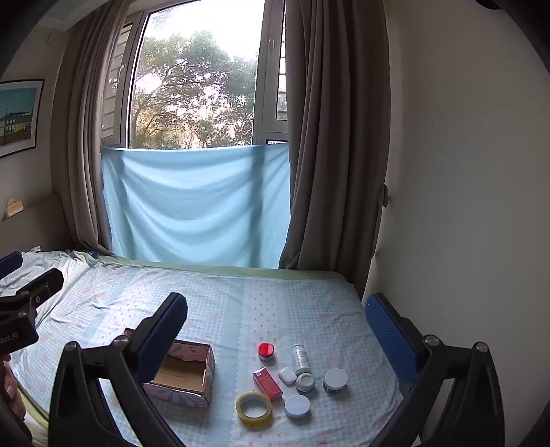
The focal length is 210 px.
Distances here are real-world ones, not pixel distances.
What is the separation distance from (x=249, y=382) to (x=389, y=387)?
447mm

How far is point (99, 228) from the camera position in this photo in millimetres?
1061

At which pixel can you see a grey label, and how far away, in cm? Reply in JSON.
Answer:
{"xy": [300, 359], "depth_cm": 56.7}

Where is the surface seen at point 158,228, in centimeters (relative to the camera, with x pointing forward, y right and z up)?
(121.7, -76.1, 4.4)

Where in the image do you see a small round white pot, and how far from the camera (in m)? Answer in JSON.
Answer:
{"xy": [305, 382], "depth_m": 0.490}

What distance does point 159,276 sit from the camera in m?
0.945

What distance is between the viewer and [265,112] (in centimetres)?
100.2

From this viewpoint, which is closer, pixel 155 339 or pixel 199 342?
pixel 155 339

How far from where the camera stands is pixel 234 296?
0.884 metres

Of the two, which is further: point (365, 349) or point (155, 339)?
point (365, 349)

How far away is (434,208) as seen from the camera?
60.0cm

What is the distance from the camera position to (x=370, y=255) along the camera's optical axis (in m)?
1.031

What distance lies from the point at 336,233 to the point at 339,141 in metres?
0.460

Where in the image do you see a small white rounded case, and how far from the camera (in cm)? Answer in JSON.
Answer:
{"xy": [287, 375], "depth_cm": 53.7}

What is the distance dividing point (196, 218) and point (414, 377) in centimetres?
127.6

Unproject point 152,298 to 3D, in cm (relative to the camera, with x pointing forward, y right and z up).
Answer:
(79.9, -55.5, -28.3)

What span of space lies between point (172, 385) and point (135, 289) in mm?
559

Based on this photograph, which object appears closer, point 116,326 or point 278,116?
point 116,326

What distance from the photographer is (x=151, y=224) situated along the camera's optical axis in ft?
3.942

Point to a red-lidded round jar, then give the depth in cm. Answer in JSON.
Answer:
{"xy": [266, 350], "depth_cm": 60.1}

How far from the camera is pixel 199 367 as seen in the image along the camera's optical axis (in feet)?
1.773
